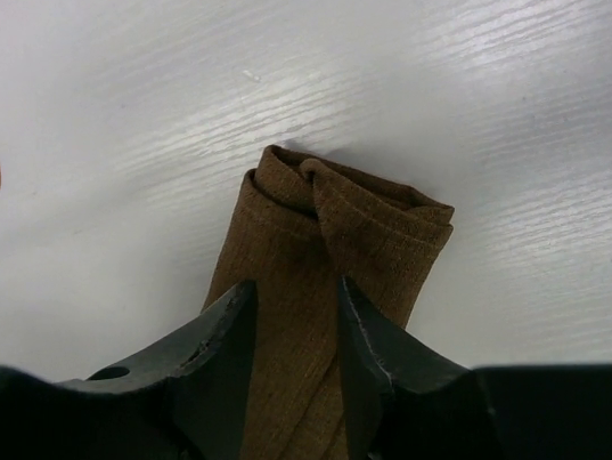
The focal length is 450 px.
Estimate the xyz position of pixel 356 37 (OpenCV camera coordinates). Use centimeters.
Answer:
(1.9, -7.3, 16.9)

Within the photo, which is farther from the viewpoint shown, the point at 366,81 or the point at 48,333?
the point at 48,333

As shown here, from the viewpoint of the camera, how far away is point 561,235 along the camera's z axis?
0.567 feet

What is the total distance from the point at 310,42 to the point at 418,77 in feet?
0.143

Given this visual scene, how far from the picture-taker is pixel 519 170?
6.68 inches

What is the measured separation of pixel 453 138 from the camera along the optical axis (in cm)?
17.2

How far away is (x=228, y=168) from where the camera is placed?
195 mm

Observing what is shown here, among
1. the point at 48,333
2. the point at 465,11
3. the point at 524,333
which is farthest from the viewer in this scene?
the point at 48,333

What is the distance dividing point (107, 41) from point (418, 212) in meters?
0.148

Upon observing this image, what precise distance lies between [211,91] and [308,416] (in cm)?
14.6

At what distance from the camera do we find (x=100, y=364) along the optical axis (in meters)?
0.243

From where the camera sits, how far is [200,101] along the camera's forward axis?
0.621 feet

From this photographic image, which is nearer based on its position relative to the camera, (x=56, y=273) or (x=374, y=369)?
(x=374, y=369)

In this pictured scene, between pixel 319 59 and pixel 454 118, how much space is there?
0.184ft

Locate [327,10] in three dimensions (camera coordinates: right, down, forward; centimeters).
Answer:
(0.8, -8.2, 16.8)

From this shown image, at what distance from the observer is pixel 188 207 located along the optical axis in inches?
8.05

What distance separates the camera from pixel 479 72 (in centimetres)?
16.3

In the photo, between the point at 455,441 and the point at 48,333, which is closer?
the point at 455,441

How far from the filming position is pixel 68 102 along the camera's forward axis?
7.99 inches

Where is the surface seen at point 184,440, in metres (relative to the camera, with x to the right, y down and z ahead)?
(-0.019, 0.033, 0.070)

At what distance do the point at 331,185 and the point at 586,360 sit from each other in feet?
0.428

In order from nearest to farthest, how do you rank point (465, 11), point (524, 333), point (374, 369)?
point (374, 369), point (465, 11), point (524, 333)

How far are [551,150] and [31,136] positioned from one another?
0.743 feet
